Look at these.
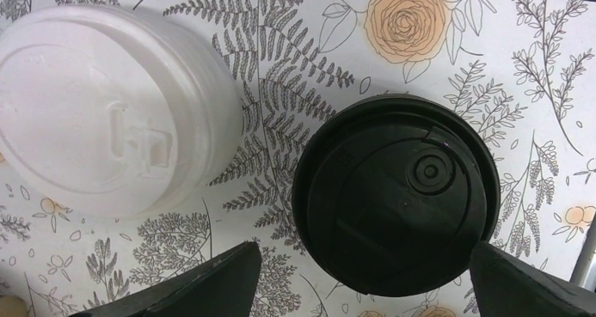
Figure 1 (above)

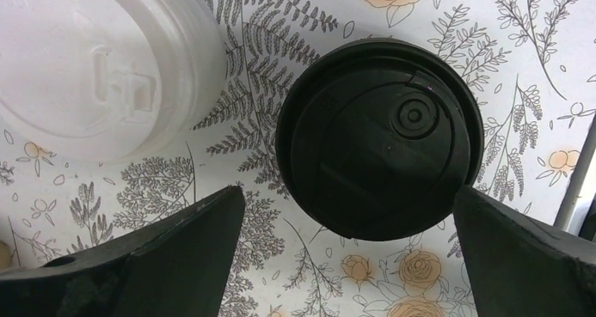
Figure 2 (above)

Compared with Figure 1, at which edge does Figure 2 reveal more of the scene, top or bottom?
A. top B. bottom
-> B
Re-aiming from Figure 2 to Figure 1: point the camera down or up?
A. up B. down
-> A
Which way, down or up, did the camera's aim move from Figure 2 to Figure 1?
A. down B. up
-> B
